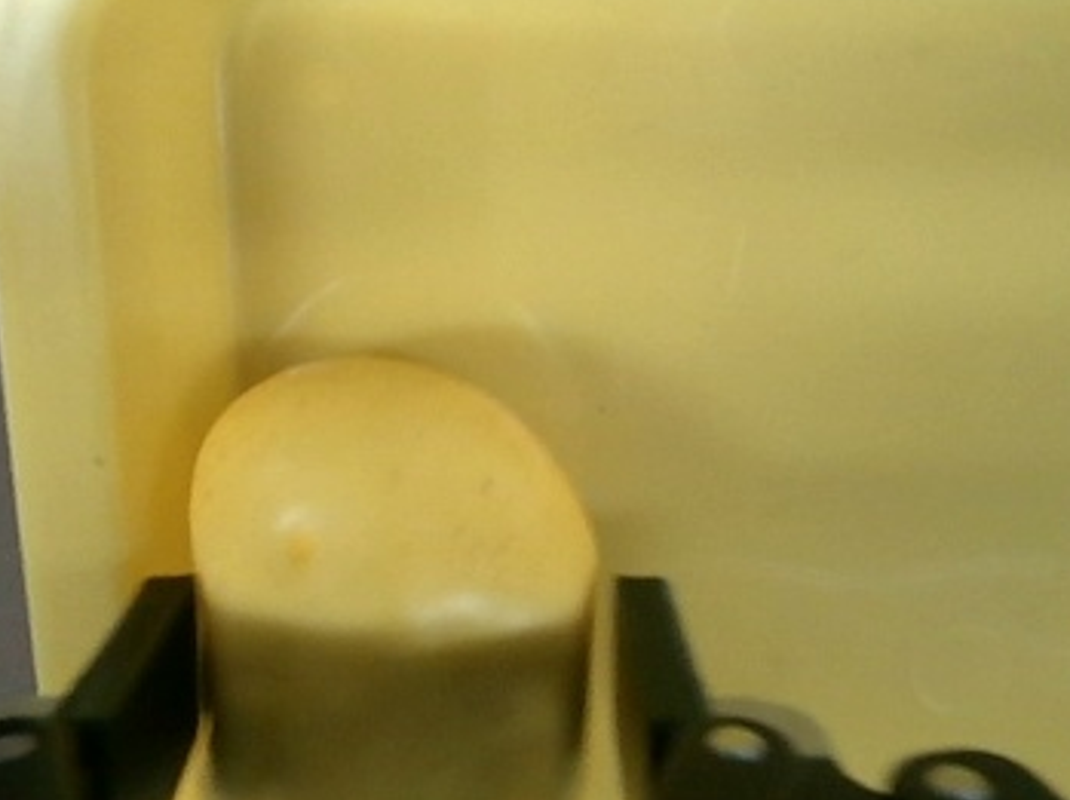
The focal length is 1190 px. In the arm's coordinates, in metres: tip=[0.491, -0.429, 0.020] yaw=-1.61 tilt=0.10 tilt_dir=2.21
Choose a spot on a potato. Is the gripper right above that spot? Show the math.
Potato: pixel (400, 519)
Going straight down, the gripper lands at: (406, 688)
Gap right in the picture ≈ 0.001 m
Gap up in the picture ≈ 0.028 m
Picture right, in the arm's axes = (cos(yaw), sin(yaw)) = (cos(-1.61), sin(-1.61)) = (-0.039, -0.999)
Picture up, in the arm's axes = (-sin(yaw), cos(yaw)) = (0.999, -0.039)
Move = gap right · picture right + gap up · picture up = 0.001 · (-0.039, -0.999) + 0.028 · (0.999, -0.039) = (0.028, -0.002) m
Goal = tip + move = (0.491, -0.429) + (0.028, -0.002) = (0.519, -0.431) m
Length of the move = √(0.028² + (-0.002)²) = 0.028 m
Lined up (within 0.02 m)? 0.028 ≥ 0.02, so no
